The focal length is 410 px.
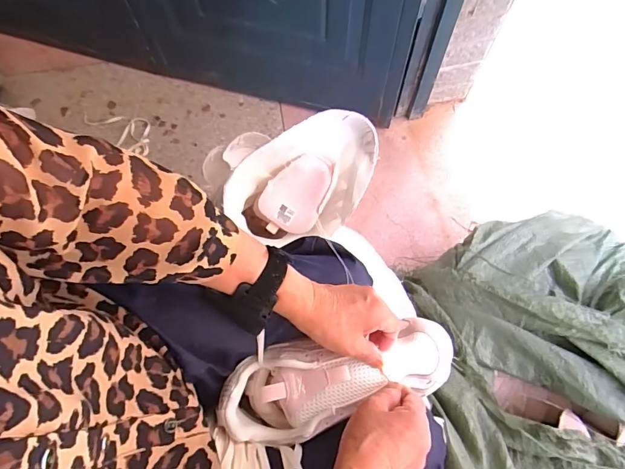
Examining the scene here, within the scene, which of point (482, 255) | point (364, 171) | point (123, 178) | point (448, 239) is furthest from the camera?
point (448, 239)

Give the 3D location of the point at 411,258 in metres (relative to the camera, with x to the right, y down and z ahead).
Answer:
(0.223, 0.055, 0.929)

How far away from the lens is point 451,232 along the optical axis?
97.5 centimetres

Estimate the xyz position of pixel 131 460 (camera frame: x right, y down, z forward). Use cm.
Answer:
(-13.3, 16.5, 30.4)

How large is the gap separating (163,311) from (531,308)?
0.576 metres

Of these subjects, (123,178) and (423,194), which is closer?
(123,178)

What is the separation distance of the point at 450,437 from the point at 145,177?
542mm

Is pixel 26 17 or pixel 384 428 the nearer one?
pixel 384 428

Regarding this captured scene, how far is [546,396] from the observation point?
0.689 m

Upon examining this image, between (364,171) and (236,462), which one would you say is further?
(364,171)

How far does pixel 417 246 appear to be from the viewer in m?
0.951

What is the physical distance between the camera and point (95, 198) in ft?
0.893

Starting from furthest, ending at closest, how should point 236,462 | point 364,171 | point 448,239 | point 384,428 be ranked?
point 448,239, point 364,171, point 236,462, point 384,428

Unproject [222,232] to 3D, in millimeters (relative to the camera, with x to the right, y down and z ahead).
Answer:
(-71, -1, 325)

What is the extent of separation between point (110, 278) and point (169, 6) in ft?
2.661

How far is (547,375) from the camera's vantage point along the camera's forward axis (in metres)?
0.660

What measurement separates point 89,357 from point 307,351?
0.216 meters

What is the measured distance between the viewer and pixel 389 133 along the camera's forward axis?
3.515ft

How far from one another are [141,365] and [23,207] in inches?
6.64

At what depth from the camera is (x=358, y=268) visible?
0.482 metres

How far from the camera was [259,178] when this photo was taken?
59.0cm

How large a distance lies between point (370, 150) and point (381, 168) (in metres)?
0.484

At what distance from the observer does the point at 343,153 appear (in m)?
0.561
